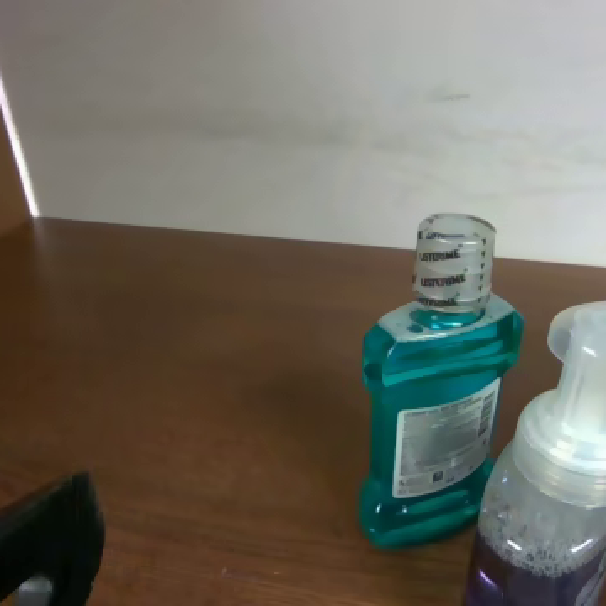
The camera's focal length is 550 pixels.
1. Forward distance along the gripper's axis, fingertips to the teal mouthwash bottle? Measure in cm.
12.6 cm in the pointing direction.
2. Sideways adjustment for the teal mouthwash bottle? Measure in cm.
Approximately 2.9 cm right.
